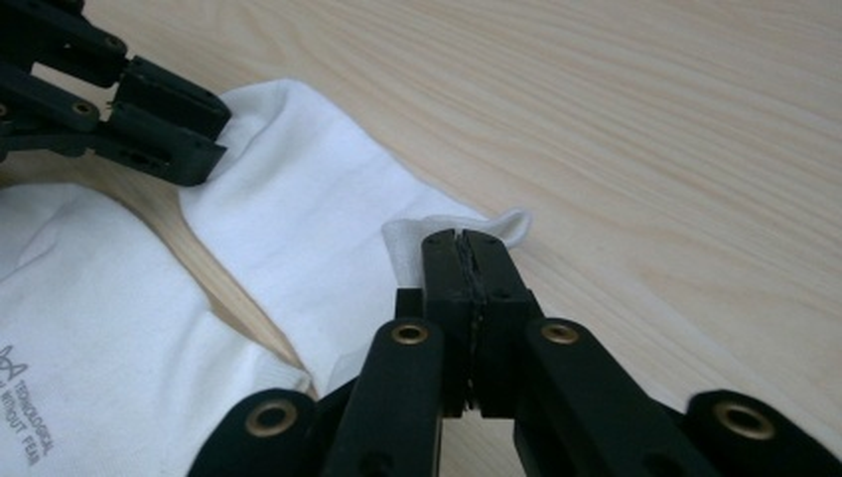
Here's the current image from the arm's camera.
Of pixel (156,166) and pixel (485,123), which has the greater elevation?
pixel (156,166)
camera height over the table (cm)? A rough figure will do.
14 centimetres
